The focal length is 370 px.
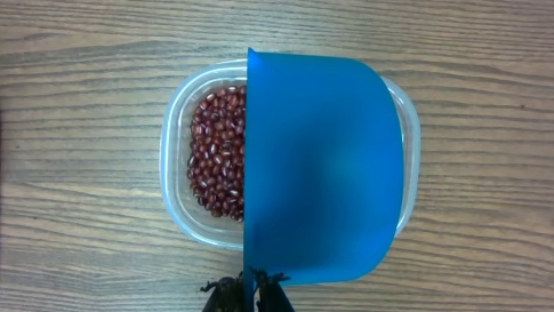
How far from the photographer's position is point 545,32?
12.27 inches

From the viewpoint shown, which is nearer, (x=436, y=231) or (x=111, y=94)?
(x=111, y=94)

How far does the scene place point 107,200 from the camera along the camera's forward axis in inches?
11.58

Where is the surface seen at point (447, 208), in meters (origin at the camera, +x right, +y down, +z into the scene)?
(0.142, 0.044, 0.316)

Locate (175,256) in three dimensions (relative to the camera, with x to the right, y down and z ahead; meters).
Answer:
(-0.084, 0.083, 0.301)

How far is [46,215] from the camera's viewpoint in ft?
0.955

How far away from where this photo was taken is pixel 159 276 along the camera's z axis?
30.1 centimetres

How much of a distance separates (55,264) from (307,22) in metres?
0.285

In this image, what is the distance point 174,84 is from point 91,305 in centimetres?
19.7

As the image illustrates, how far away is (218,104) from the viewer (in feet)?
0.822

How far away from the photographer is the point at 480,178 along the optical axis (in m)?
0.316

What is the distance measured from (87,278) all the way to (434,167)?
0.992ft

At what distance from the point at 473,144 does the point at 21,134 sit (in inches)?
14.50

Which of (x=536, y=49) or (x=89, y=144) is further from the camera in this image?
(x=536, y=49)

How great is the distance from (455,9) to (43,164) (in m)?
0.353

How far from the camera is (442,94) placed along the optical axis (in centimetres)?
30.9

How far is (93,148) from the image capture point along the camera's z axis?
0.953 feet

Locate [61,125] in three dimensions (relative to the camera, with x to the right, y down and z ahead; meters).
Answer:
(-0.173, -0.025, 0.287)

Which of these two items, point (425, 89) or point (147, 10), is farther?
point (425, 89)

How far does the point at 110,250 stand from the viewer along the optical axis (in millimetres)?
297
